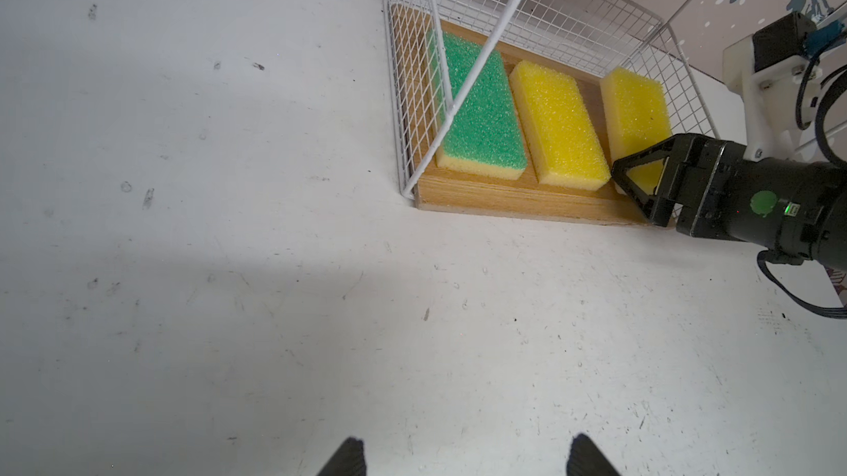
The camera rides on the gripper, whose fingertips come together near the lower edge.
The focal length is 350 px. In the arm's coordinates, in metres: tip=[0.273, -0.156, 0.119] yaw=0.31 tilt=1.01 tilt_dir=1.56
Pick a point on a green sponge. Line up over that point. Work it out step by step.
Green sponge: at (482, 147)
Going straight down, the gripper lands at: (368, 447)
Error right in the image ≈ 0.052 m
Error up in the image ≈ 0.180 m
Image right, in the arm's axes = (cos(yaw), sin(yaw)) = (cos(0.31), sin(0.31)) = (0.952, 0.305)
Image up, in the arm's axes = (-sin(yaw), cos(yaw)) = (-0.305, 0.952)
Move = error right × image right + error up × image up = 0.052 × (0.952, 0.305) + 0.180 × (-0.305, 0.952) = (-0.005, 0.187) m
New position = tip + move = (0.273, -0.156) + (-0.005, 0.187) = (0.268, 0.031) m
Distance to move = √((-0.005)² + 0.187²) = 0.187 m
Lined up before moving (within 0.02 m)? 0.187 ≥ 0.02, so no
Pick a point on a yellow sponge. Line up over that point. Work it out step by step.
Yellow sponge: at (565, 145)
Going straight down, the gripper lands at: (368, 447)
Error right in the image ≈ 0.134 m
Error up in the image ≈ 0.212 m
Image right, in the arm's axes = (cos(yaw), sin(yaw)) = (cos(0.31), sin(0.31)) = (0.952, 0.305)
Image up, in the arm's axes = (-sin(yaw), cos(yaw)) = (-0.305, 0.952)
Move = error right × image right + error up × image up = 0.134 × (0.952, 0.305) + 0.212 × (-0.305, 0.952) = (0.063, 0.243) m
New position = tip + move = (0.273, -0.156) + (0.063, 0.243) = (0.336, 0.087) m
Distance to move = √(0.063² + 0.243²) = 0.251 m
Lined up before moving (within 0.02 m)? 0.251 ≥ 0.02, so no
